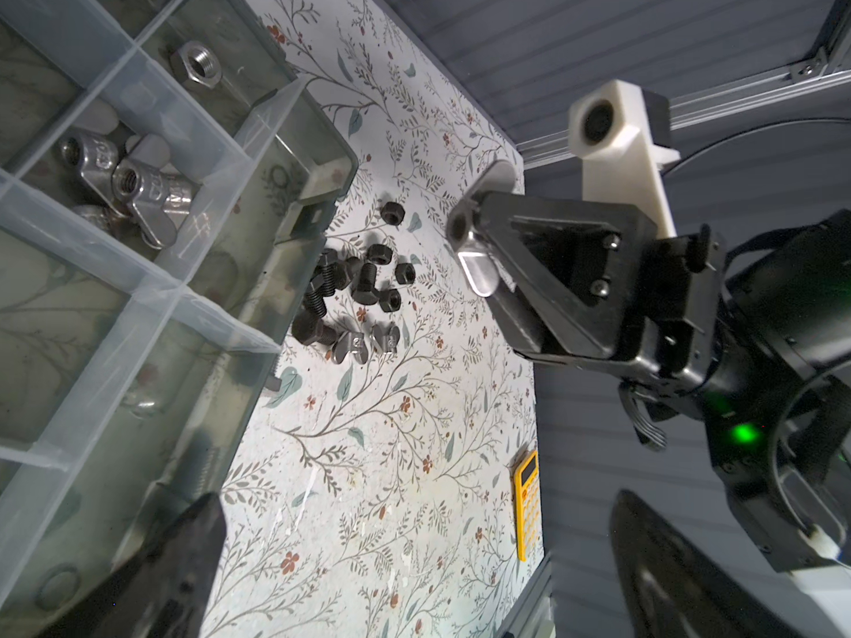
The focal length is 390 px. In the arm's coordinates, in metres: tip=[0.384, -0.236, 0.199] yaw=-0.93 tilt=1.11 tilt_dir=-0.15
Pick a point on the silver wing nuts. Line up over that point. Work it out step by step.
Silver wing nuts: at (132, 186)
Spot straight below the gripper: (113, 449)
Gap right in the picture ~ -0.016 m (measured parallel to the ground, though from here the point appears right of the landing spot)
Gap up in the picture ~ 0.121 m
Picture right, in the arm's axes = (cos(yaw), sin(yaw)) = (cos(-0.93), sin(-0.93)) = (0.598, -0.802)
Picture up, in the arm's axes = (-sin(yaw), cos(yaw)) = (0.802, 0.598)
Move = gap right * picture right + gap up * picture up = -0.016 * (0.598, -0.802) + 0.121 * (0.802, 0.598) = (0.087, 0.085) m
New position = tip + move = (0.384, -0.236) + (0.087, 0.085) = (0.471, -0.151) m
Length of the move = sqrt(0.087**2 + 0.085**2) = 0.122 m
Lined up before moving (within 0.02 m)? 0.122 >= 0.02, so no
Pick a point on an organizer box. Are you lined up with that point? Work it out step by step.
Organizer box: at (324, 144)
Spot straight below the gripper: (113, 449)
Gap right in the picture ~ 0.090 m
Gap up in the picture ~ 0.189 m
Picture right, in the arm's axes = (cos(yaw), sin(yaw)) = (cos(-0.93), sin(-0.93)) = (0.598, -0.802)
Picture up, in the arm's axes = (-sin(yaw), cos(yaw)) = (0.802, 0.598)
Move = gap right * picture right + gap up * picture up = 0.090 * (0.598, -0.802) + 0.189 * (0.802, 0.598) = (0.205, 0.041) m
New position = tip + move = (0.384, -0.236) + (0.205, 0.041) = (0.589, -0.195) m
Length of the move = sqrt(0.205**2 + 0.041**2) = 0.209 m
Lined up (within 0.02 m)? 0.209 >= 0.02, so no
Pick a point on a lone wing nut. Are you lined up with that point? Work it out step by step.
Lone wing nut: at (365, 343)
Spot straight below the gripper: (113, 449)
Gap right in the picture ~ 0.176 m
Gap up in the picture ~ 0.062 m
Picture right, in the arm's axes = (cos(yaw), sin(yaw)) = (cos(-0.93), sin(-0.93)) = (0.598, -0.802)
Picture up, in the arm's axes = (-sin(yaw), cos(yaw)) = (0.802, 0.598)
Move = gap right * picture right + gap up * picture up = 0.176 * (0.598, -0.802) + 0.062 * (0.802, 0.598) = (0.155, -0.104) m
New position = tip + move = (0.384, -0.236) + (0.155, -0.104) = (0.539, -0.340) m
Length of the move = sqrt(0.155**2 + (-0.104)**2) = 0.187 m
Lined up (within 0.02 m)? 0.187 >= 0.02, so no
